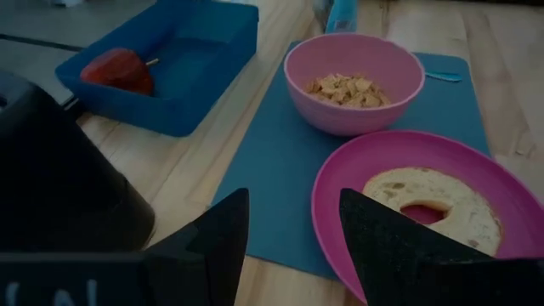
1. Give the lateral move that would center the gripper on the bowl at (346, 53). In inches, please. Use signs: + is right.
+3.3
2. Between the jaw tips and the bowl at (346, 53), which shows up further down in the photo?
the jaw tips
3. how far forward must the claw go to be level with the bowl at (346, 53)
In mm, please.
289
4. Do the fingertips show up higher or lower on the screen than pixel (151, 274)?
higher
